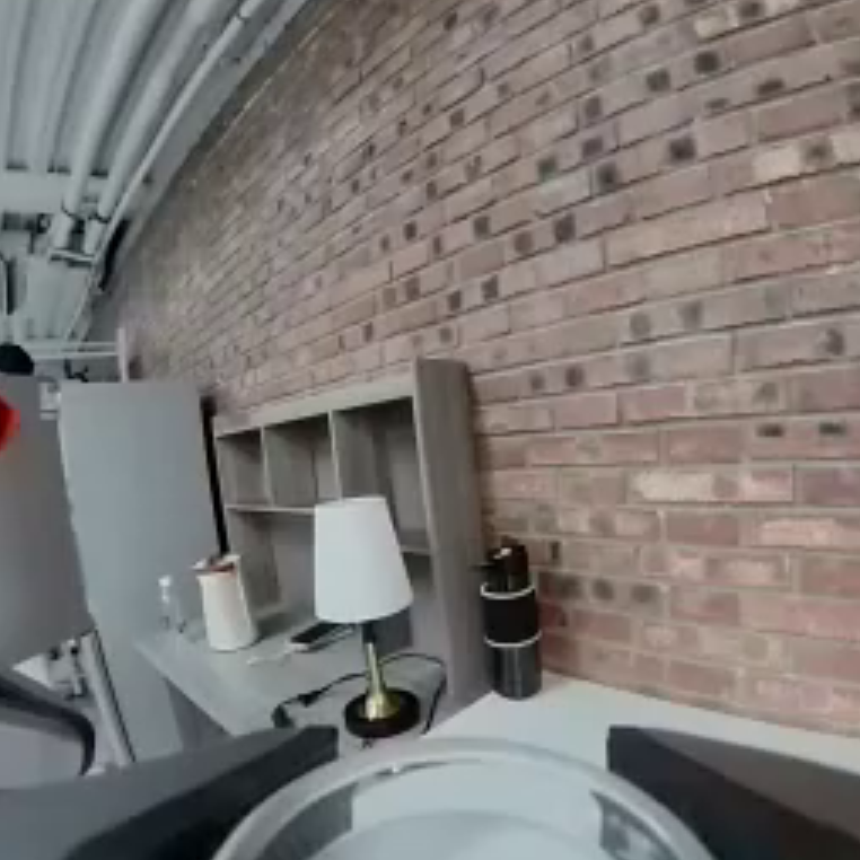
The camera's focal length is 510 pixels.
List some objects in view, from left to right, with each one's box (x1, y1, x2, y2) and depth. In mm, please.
1. gray wooden cubby shelf: [213, 359, 488, 718], 1069 mm
2. table lamp with white shade: [315, 494, 423, 741], 751 mm
3. black cap: [477, 538, 532, 593], 803 mm
4. black cylindrical bottle: [481, 538, 542, 701], 801 mm

